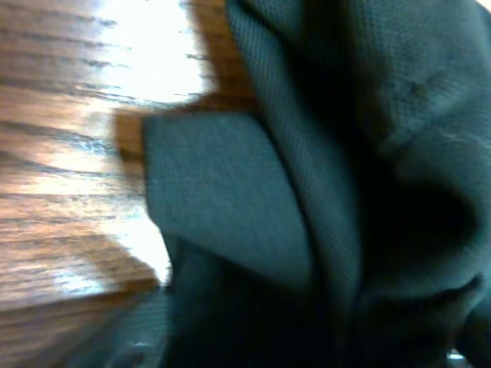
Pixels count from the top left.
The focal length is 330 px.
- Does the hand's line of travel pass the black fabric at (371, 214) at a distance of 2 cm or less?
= no
